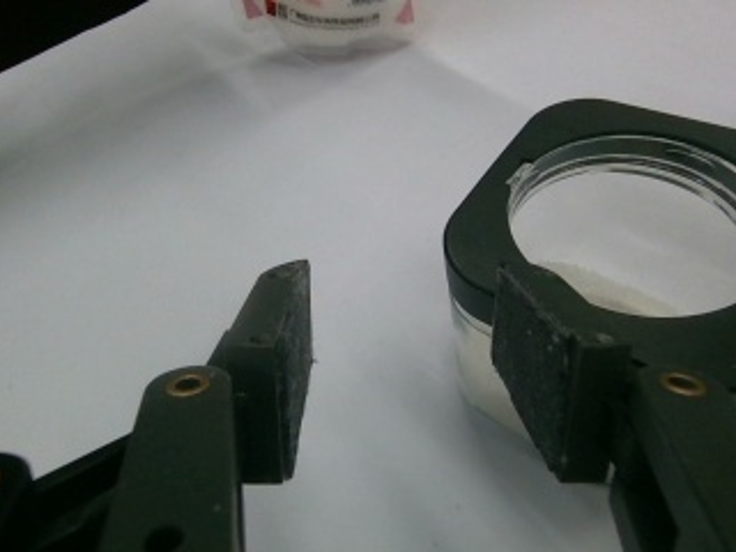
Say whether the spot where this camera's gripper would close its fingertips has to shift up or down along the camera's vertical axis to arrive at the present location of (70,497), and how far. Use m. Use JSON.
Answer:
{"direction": "down", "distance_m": 0.020}

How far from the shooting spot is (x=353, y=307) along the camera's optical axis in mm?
213

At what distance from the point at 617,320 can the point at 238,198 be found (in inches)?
8.79

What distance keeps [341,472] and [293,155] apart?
179 mm

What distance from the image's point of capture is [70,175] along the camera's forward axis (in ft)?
1.049

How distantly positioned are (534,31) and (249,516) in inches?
12.11

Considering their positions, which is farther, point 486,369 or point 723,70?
point 723,70

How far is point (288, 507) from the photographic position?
169 mm

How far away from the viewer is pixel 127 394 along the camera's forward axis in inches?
8.30

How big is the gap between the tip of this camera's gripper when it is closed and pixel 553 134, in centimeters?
6.6

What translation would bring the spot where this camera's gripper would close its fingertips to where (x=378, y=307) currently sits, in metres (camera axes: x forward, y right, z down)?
(0.098, -0.004, 0.005)

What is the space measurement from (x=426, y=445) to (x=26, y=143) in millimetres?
358

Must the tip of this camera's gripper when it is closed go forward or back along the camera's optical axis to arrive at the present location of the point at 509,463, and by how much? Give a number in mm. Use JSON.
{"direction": "forward", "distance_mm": 51}

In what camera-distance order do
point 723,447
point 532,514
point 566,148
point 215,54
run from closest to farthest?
point 723,447
point 566,148
point 532,514
point 215,54

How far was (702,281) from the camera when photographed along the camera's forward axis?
18.7 centimetres

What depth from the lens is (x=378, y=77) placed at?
0.313 m

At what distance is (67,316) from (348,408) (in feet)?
0.514

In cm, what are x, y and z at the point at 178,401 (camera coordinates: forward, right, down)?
(6.7, -2.6, 1.7)

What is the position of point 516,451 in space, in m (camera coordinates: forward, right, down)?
(0.165, 0.049, 0.058)

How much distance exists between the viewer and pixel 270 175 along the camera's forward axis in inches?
10.88

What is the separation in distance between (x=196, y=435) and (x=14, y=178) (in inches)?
14.12

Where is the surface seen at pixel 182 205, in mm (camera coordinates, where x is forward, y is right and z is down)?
(277, -103, -39)

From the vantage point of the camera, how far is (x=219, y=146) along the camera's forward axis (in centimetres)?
30.4

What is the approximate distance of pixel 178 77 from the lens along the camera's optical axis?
36.6 cm

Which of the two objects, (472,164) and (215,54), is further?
(215,54)

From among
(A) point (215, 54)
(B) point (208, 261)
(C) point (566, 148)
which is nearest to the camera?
(C) point (566, 148)

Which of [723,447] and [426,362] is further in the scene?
[426,362]
